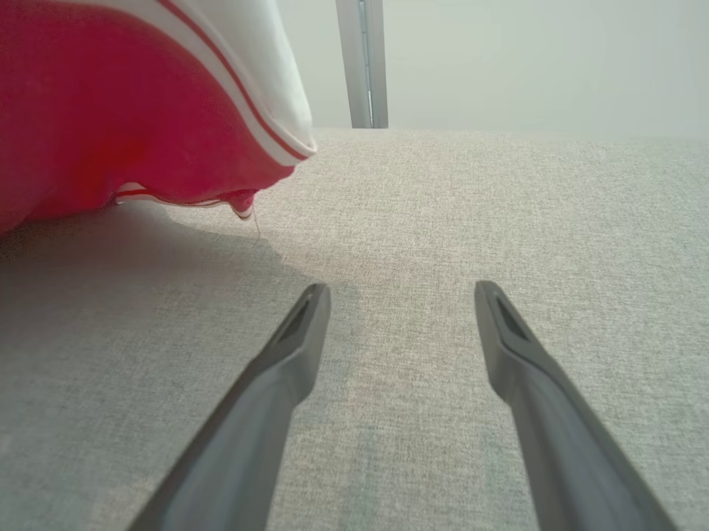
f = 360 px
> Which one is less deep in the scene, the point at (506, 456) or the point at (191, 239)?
It looks like the point at (506, 456) is nearer.
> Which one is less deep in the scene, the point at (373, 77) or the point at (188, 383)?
It looks like the point at (188, 383) is nearer.
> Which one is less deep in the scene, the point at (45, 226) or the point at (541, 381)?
It looks like the point at (541, 381) is nearer.
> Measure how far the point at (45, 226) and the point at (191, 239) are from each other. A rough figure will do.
They're about 126 millimetres apart.
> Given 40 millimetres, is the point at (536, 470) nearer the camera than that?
No
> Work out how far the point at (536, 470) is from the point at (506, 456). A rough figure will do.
About 84 millimetres, straight-line.
